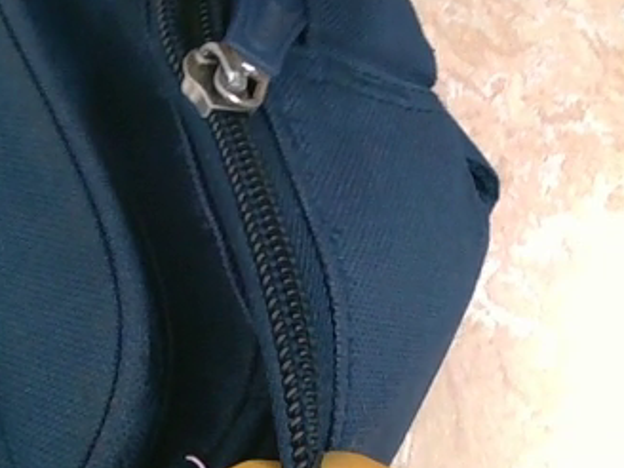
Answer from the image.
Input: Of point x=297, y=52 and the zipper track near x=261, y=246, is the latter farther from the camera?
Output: No.
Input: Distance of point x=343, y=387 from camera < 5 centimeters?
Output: No.
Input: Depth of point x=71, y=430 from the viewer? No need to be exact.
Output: 11 centimeters.
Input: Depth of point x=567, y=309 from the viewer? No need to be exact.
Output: 21 centimeters.
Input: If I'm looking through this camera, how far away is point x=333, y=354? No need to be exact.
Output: 9 centimeters.
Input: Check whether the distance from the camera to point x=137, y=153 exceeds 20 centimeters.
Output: No.
